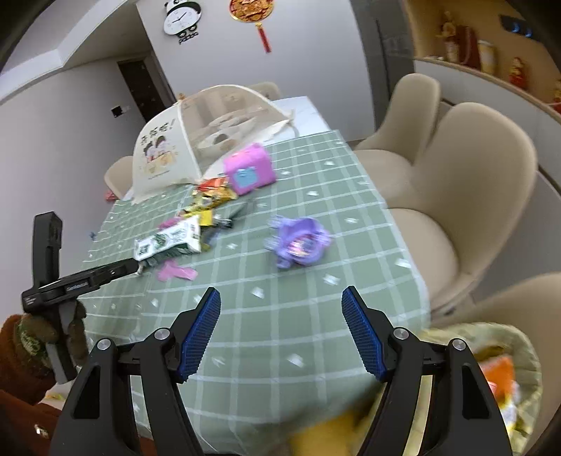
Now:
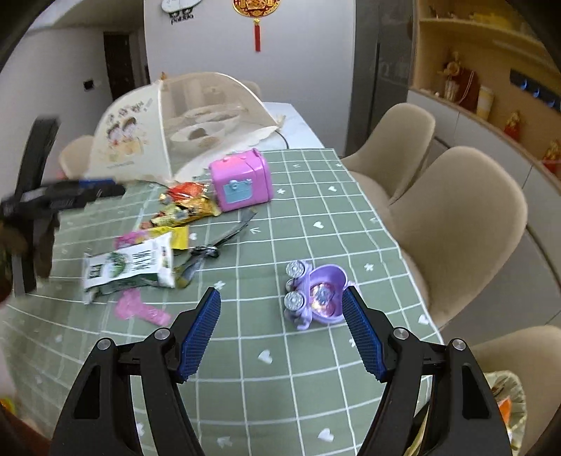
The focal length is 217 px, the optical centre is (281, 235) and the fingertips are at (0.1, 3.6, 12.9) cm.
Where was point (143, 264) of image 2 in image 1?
[177, 238]
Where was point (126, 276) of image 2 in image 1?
[165, 248]
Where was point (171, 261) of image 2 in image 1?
[198, 234]
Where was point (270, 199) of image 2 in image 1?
[275, 180]
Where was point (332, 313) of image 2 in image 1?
[310, 253]
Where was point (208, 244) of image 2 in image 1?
[226, 219]
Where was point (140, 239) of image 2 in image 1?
[176, 222]
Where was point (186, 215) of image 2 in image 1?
[210, 202]
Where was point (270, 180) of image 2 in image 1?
[269, 164]
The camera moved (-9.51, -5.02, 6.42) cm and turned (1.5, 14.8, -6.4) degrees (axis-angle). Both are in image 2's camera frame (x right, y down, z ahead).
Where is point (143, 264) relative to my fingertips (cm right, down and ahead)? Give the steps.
In image 1: (177, 238)
Lens distortion: too large to triangulate
Estimated depth ≈ 24.9 cm
Right of the camera ≈ -18.7 cm
Down from the camera ≈ 3.9 cm
From the fingertips = (right, down, depth) - fingertips = (-18.7, 3.9, 24.9) - (0.1, 3.6, 12.9) = (-18.8, 0.3, 12.0) cm
Between the fingers? no
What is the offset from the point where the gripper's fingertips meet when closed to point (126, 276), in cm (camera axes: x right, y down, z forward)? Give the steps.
In image 1: (165, 248)
Lens distortion: too large to triangulate
Estimated depth ≈ 22.8 cm
Right of the camera ≈ -20.4 cm
Down from the camera ≈ 5.4 cm
From the fingertips = (right, down, depth) - fingertips = (-20.4, 5.4, 22.8) - (0.1, 3.6, 12.9) = (-20.5, 1.8, 9.9) cm
Between the fingers? no
